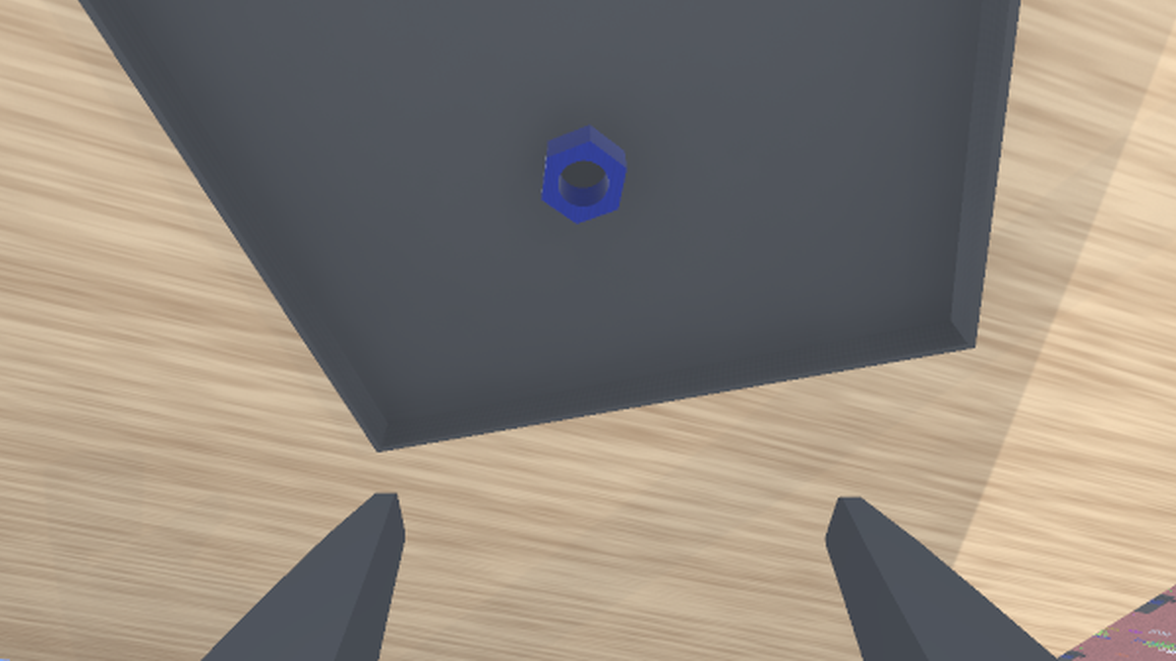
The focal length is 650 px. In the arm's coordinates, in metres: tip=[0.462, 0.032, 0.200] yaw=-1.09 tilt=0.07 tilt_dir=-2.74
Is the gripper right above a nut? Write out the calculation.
Nut: at (585, 197)
Spot straight below the gripper: (599, 204)
Error right in the picture: about -0.004 m
Error up in the picture: about 0.000 m
Picture right, in the arm's axes = (cos(yaw), sin(yaw)) = (cos(-1.09), sin(-1.09)) = (0.462, -0.887)
Picture up, in the arm's axes = (-sin(yaw), cos(yaw)) = (0.887, 0.462)
Move = error right * picture right + error up * picture up = -0.004 * (0.462, -0.887) + 0.000 * (0.887, 0.462) = (-0.002, 0.004) m
Goal = tip + move = (0.462, 0.032) + (-0.002, 0.004) = (0.460, 0.036) m
Length of the move = sqrt((-0.002)^2 + 0.004^2) = 0.004 m
Lined up (within 0.02 m)? 0.004 < 0.02, so yes
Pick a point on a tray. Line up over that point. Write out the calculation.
Tray: at (453, 99)
Spot straight below the gripper: (599, 204)
Error right in the picture: about -0.047 m
Error up in the picture: about 0.031 m
Picture right, in the arm's axes = (cos(yaw), sin(yaw)) = (cos(-1.09), sin(-1.09)) = (0.462, -0.887)
Picture up, in the arm's axes = (-sin(yaw), cos(yaw)) = (0.887, 0.462)
Move = error right * picture right + error up * picture up = -0.047 * (0.462, -0.887) + 0.031 * (0.887, 0.462) = (0.006, 0.056) m
Goal = tip + move = (0.462, 0.032) + (0.006, 0.056) = (0.468, 0.088) m
Length of the move = sqrt(0.006^2 + 0.056^2) = 0.056 m
Lined up before the move (within 0.02 m)? 0.056 >= 0.02, so no
